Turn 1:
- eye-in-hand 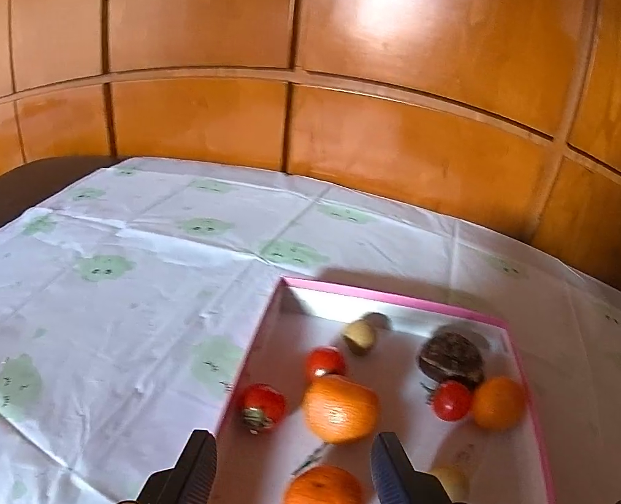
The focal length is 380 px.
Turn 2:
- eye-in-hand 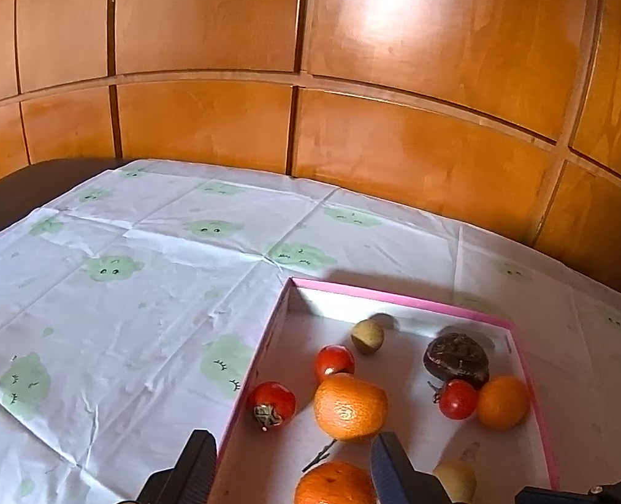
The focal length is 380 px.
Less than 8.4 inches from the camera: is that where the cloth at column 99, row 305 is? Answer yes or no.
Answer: No
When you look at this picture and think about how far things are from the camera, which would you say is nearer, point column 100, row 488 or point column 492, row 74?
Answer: Of point column 100, row 488 and point column 492, row 74, the one in front from the camera's view is point column 100, row 488.
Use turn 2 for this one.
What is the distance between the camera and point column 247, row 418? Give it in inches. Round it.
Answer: The distance between the lens and point column 247, row 418 is 8 inches.
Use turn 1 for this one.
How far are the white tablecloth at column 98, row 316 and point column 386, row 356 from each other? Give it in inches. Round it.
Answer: In the real scene, the white tablecloth at column 98, row 316 and point column 386, row 356 are separated by 9 inches, point to point.
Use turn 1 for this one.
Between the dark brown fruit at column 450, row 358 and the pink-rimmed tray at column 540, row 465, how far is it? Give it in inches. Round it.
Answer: Straight-line distance, the pink-rimmed tray at column 540, row 465 to the dark brown fruit at column 450, row 358: 4 inches.
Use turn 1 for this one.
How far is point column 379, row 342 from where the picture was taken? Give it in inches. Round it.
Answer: The camera sees point column 379, row 342 at a depth of 11 inches.
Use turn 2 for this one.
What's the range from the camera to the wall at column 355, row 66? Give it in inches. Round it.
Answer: From the lens, the wall at column 355, row 66 is about 19 inches away.
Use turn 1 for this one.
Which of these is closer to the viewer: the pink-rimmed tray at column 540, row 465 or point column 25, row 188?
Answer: In the comparison between the pink-rimmed tray at column 540, row 465 and point column 25, row 188, the closer to the camera is the pink-rimmed tray at column 540, row 465.
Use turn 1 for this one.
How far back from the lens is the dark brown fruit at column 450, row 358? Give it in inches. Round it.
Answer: The dark brown fruit at column 450, row 358 appears at a camera distance of 9 inches.
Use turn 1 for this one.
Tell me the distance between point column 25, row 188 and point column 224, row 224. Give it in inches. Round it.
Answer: The actual distance between point column 25, row 188 and point column 224, row 224 is close to 17 inches.
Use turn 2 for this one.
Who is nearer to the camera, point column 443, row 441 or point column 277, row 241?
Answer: Out of point column 443, row 441 and point column 277, row 241, closest to the camera is point column 443, row 441.
